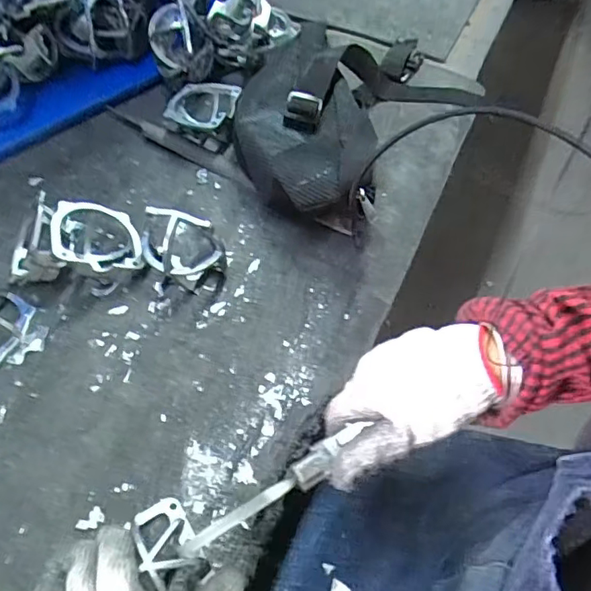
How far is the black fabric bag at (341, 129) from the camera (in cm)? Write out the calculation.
Edges: (267, 56), (339, 203)
True span ≈ 18.9 cm
Apparent span = √((339 − 267)² + (203 − 56)²) = 164 px
Focal length ≈ 530 px
Distance from the camera = focal length × true span ÷ apparent span = 530 × 18.9 ÷ 164 = 61.1 cm
